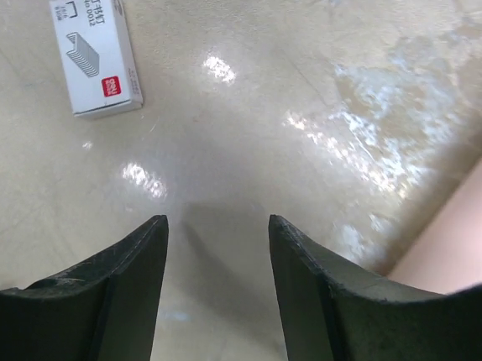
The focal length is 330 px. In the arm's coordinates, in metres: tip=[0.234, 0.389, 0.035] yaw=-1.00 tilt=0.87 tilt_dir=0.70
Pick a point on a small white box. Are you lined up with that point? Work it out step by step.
Small white box: at (92, 37)
Spot straight below the gripper: (222, 218)
Offset right in the picture ≈ -0.057 m
Offset up in the picture ≈ 0.085 m
Picture right, in the arm's axes = (cos(yaw), sin(yaw)) = (cos(-1.00), sin(-1.00)) = (0.540, -0.841)
Picture up, in the arm's axes = (-sin(yaw), cos(yaw)) = (0.841, 0.540)
Move = offset right * picture right + offset up * picture up = -0.057 * (0.540, -0.841) + 0.085 * (0.841, 0.540) = (0.041, 0.094) m
New position = tip + move = (0.234, 0.389) + (0.041, 0.094) = (0.275, 0.483) m
Length of the move = sqrt(0.041^2 + 0.094^2) = 0.103 m
Lined up (within 0.02 m)? 0.103 >= 0.02, so no
